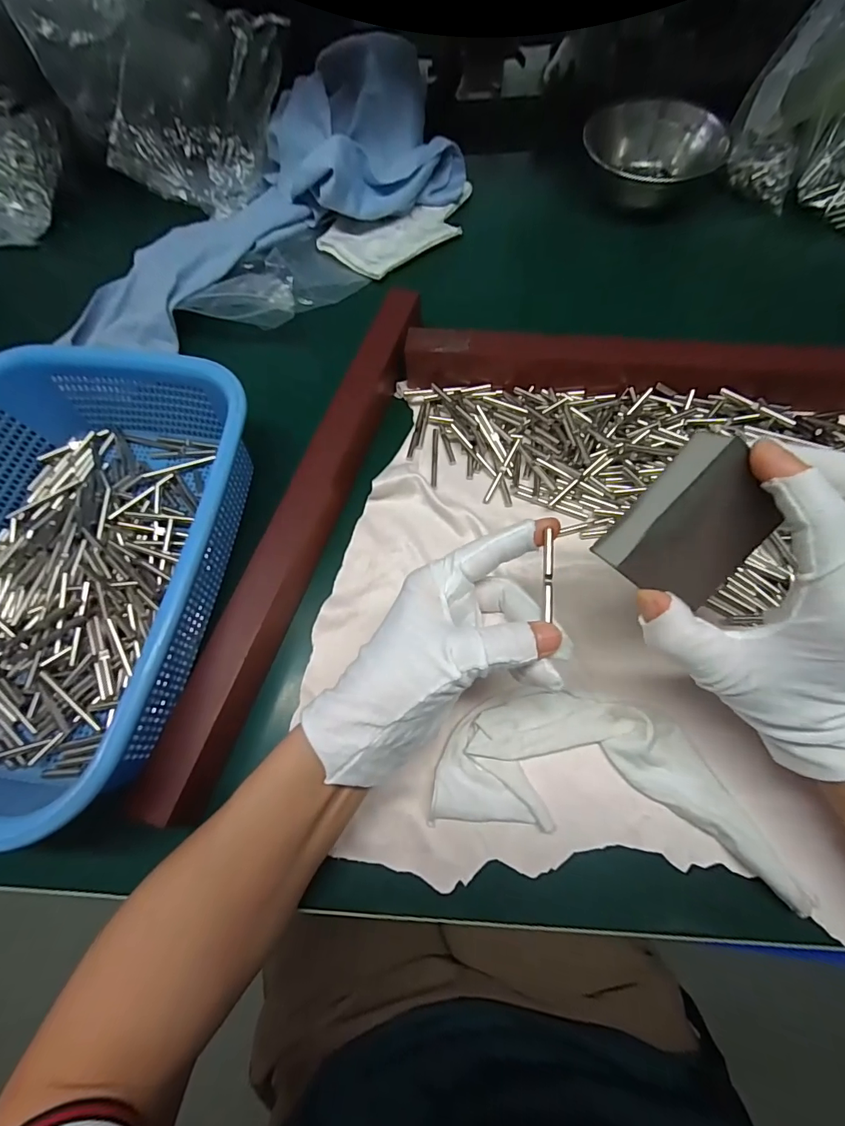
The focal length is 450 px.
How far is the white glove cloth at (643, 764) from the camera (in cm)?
24.7
